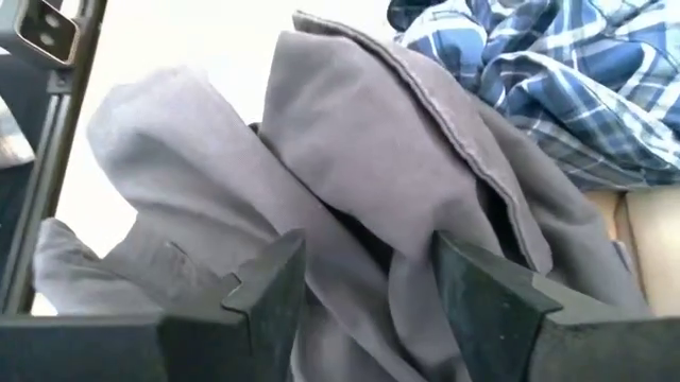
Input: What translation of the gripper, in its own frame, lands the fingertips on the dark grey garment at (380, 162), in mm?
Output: 3 mm right; 27 mm up; 7 mm forward
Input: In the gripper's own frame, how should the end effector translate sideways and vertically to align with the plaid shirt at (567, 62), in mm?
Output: 103 mm right; 57 mm up
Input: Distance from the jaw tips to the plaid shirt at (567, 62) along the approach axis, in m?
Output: 0.08 m
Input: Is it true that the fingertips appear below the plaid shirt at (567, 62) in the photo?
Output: Yes
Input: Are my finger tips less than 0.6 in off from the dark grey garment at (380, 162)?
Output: No
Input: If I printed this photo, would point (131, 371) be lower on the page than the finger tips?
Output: Yes
